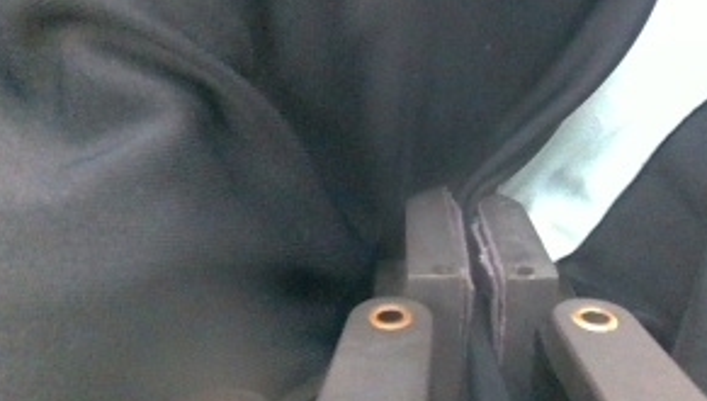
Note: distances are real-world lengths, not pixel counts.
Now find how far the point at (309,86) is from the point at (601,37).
Around 0.077 m.
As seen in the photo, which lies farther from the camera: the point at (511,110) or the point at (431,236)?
The point at (511,110).
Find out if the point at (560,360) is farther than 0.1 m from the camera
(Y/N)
N.
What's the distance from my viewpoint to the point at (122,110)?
Around 0.107 m.
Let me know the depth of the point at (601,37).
Around 0.131 m.
